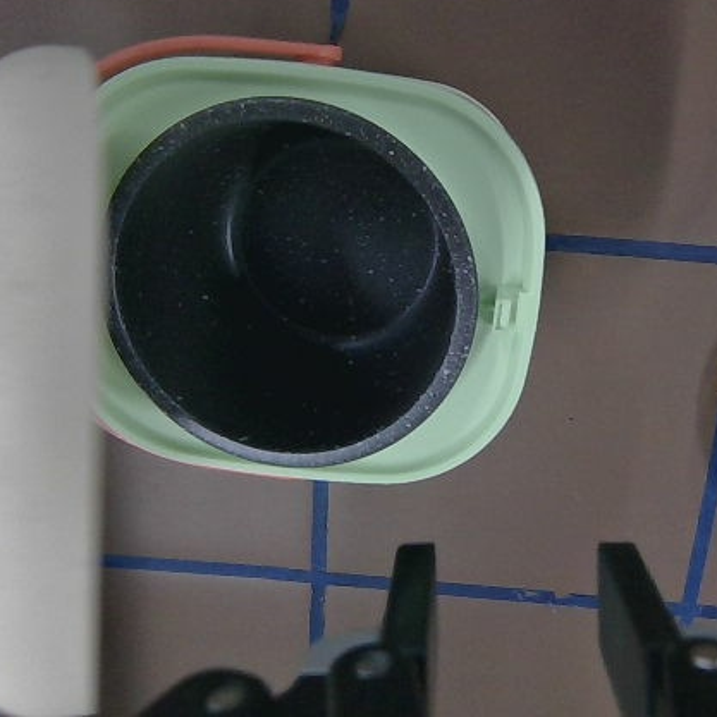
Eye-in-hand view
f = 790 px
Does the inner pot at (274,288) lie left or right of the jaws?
That's left.
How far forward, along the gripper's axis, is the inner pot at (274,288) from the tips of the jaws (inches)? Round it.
11 inches forward.
